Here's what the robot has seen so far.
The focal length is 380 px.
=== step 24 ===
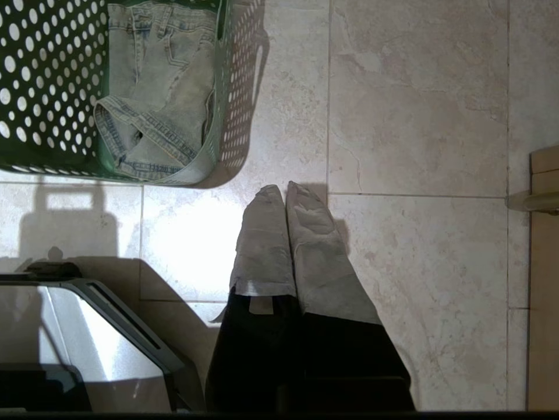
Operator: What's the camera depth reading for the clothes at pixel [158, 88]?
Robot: 24.5 inches
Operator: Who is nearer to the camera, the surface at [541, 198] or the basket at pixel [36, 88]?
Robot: the basket at pixel [36, 88]
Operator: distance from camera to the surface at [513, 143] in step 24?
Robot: 28.3 inches
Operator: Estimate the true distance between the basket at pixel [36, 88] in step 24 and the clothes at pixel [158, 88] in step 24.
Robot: 7.6 inches
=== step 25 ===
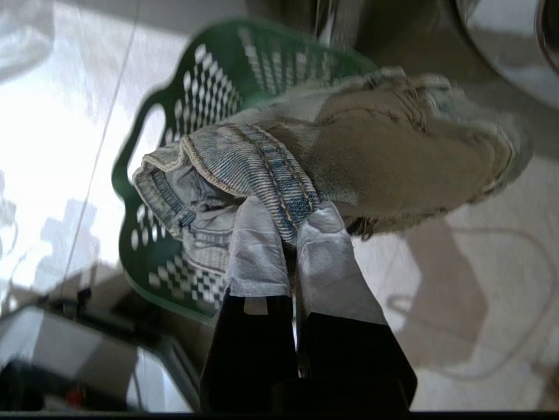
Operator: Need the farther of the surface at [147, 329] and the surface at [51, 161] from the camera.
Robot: the surface at [51, 161]
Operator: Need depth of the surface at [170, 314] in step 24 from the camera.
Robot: 26.5 inches
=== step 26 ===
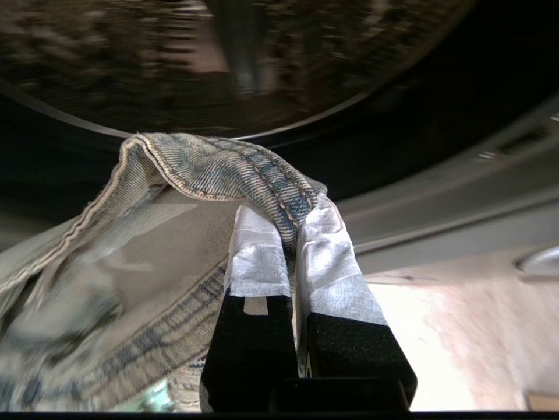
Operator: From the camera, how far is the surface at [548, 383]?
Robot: 42.2 inches
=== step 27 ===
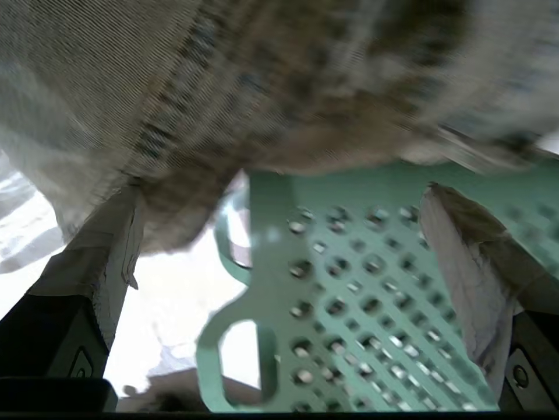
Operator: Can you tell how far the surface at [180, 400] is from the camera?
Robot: 28.3 inches
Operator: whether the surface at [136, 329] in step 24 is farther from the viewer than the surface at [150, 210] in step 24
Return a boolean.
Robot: false
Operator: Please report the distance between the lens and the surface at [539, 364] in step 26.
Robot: 42.5 inches
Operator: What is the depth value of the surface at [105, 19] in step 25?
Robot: 31.0 inches
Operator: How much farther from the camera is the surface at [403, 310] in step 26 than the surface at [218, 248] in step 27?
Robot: 13.1 inches
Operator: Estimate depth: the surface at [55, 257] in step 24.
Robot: 26.1 inches
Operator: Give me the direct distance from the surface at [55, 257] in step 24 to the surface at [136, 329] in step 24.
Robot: 12.4 inches
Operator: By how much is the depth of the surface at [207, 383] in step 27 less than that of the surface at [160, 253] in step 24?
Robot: 13.4 inches
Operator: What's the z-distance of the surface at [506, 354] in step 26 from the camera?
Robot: 40.8 inches
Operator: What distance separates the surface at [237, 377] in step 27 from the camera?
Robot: 28.0 inches
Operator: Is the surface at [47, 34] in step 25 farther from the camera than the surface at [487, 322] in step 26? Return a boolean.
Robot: false
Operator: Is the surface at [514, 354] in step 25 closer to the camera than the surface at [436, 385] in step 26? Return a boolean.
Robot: true
